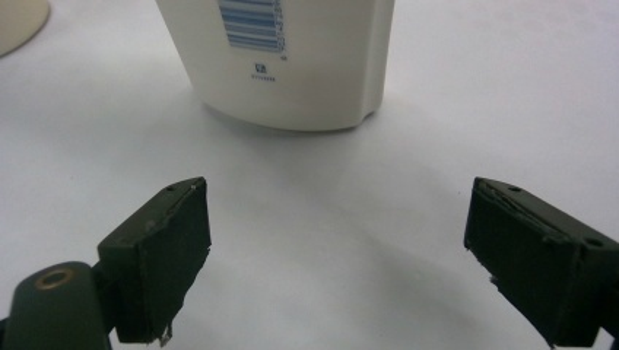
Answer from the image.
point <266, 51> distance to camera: 120 mm
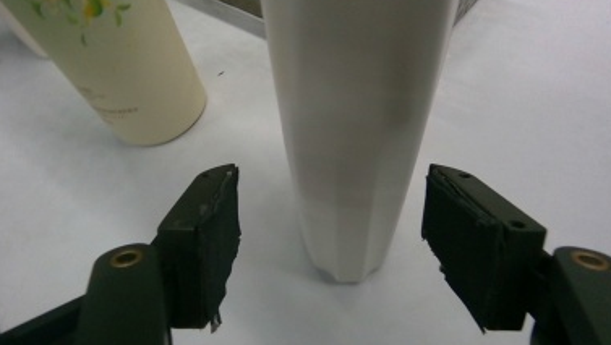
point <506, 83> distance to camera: 268 mm
